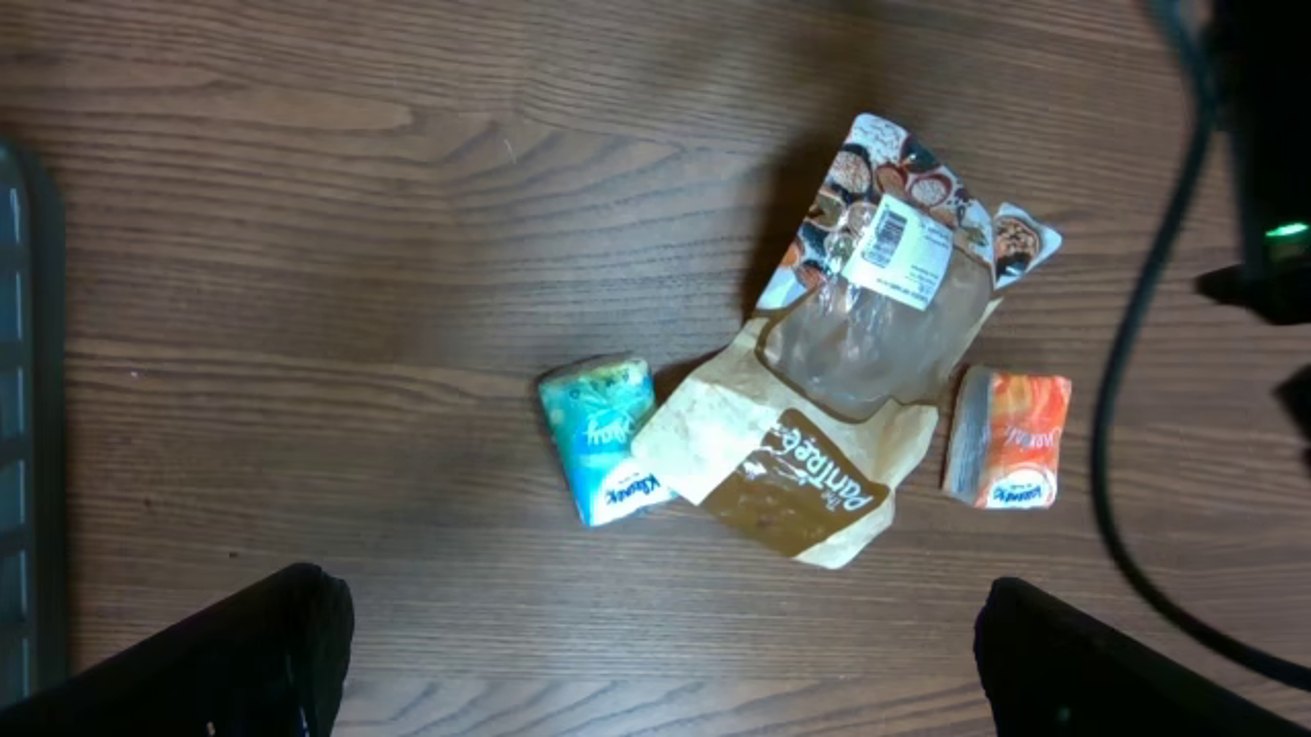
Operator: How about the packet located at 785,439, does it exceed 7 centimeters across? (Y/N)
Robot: Y
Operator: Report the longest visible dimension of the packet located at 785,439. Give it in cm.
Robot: 18.8 centimeters
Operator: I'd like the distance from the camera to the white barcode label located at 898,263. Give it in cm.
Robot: 29.5 centimeters
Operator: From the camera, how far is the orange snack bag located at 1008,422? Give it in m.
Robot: 0.349 meters
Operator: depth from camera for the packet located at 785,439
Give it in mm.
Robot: 305 millimeters
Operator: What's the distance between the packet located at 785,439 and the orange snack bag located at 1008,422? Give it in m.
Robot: 0.134 meters
